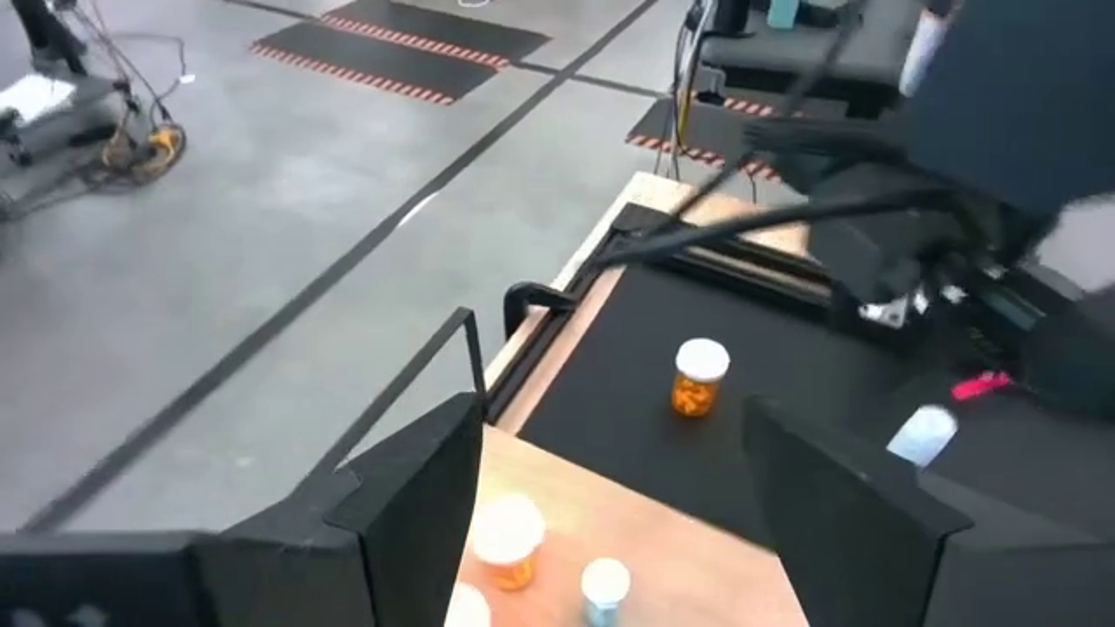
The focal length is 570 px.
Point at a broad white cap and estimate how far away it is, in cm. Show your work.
Pixel: (509, 523)
Edge pixels: (508, 495), (508, 563)
Span in the image = 563 - 495 = 68 px
Real span ≈ 4.2 cm
Depth = focal length · real span / span in the image = 570 · 4.2 / 68 = 35.2 cm
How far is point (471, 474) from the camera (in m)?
0.10
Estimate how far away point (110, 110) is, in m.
2.45
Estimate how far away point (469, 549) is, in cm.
41.1
